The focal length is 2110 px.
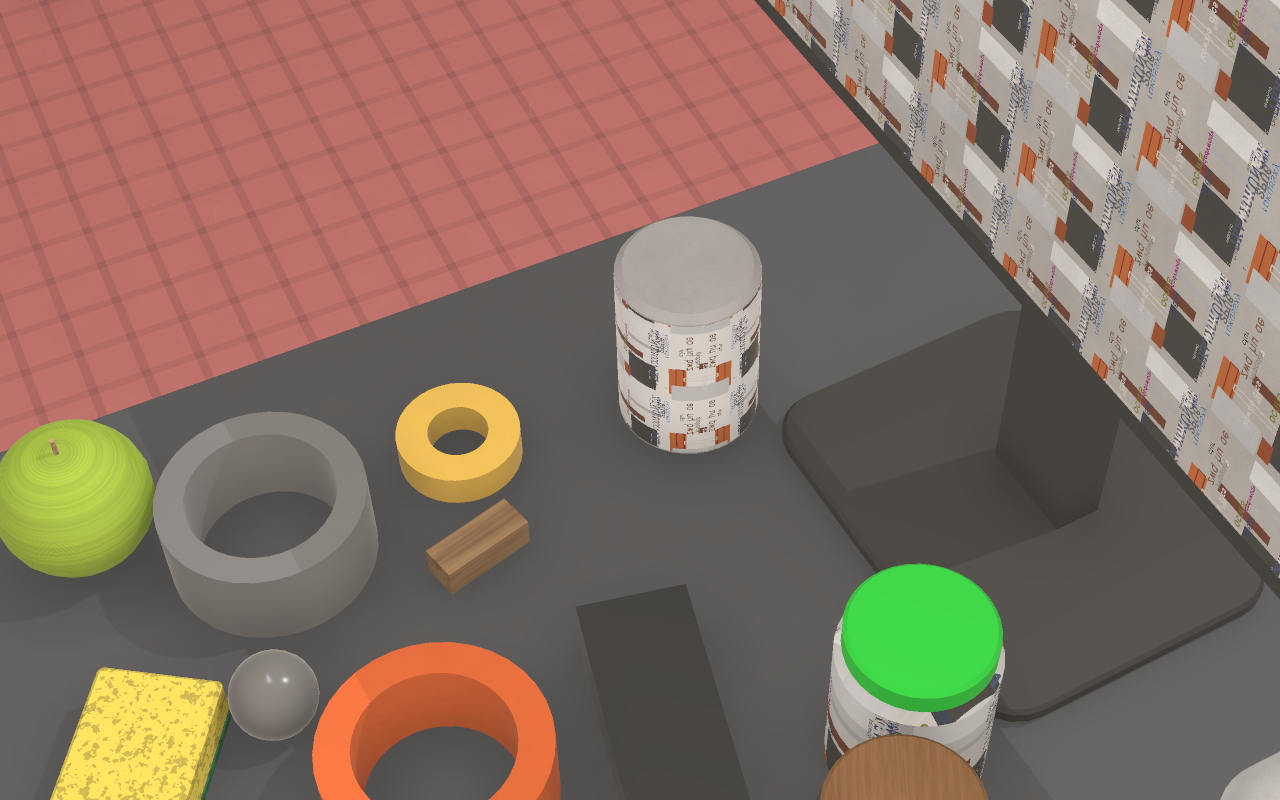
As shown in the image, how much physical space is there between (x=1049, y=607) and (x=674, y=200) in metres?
1.118

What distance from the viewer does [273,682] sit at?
980mm

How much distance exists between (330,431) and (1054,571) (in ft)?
1.211

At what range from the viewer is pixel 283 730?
3.232 feet

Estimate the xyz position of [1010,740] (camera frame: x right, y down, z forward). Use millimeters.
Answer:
(176, 161, 1000)

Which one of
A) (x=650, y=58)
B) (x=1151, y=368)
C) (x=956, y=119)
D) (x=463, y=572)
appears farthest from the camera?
(x=650, y=58)

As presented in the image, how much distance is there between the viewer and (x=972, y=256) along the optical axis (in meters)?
1.197

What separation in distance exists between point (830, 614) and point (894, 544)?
1.95 inches

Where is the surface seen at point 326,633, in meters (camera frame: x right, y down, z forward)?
(-0.155, 0.116, 1.046)

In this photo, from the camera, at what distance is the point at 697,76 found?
87.13 inches

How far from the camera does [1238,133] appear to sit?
0.779 meters

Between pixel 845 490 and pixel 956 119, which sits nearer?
pixel 956 119

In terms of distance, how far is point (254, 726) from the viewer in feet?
3.224

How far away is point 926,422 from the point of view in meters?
1.110

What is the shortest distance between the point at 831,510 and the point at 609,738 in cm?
18.7

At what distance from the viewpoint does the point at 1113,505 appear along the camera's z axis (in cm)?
107.3

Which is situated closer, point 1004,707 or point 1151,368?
point 1151,368
